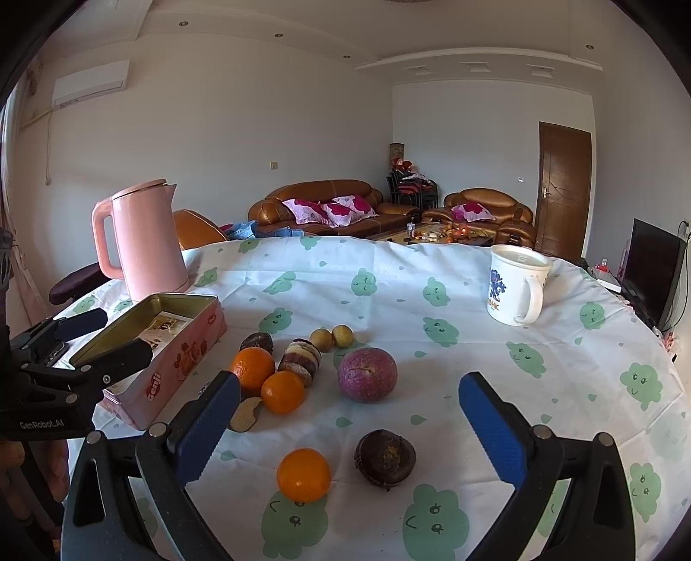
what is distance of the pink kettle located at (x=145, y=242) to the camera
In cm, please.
36.7 cm

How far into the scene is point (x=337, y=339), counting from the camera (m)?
0.294 m

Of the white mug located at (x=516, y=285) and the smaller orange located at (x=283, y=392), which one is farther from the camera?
the white mug

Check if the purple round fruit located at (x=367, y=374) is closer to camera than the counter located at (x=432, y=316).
yes

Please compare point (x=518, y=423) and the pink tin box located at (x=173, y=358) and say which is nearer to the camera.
point (x=518, y=423)

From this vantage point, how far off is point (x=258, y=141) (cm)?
248.0 cm

